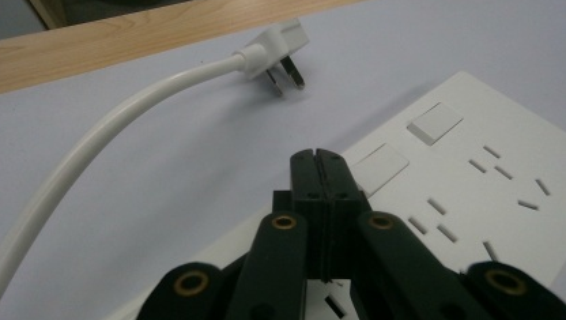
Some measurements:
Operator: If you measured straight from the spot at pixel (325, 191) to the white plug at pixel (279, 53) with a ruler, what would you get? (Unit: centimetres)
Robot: approx. 10.1 cm
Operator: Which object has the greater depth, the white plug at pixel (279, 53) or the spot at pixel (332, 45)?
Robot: the spot at pixel (332, 45)
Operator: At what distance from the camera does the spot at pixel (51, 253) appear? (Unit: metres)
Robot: approx. 0.124 m
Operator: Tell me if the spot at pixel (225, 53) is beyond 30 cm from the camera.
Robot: no
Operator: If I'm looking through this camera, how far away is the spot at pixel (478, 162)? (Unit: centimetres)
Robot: approx. 12.9 cm
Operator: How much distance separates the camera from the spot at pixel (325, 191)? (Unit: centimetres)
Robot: approx. 8.1 cm
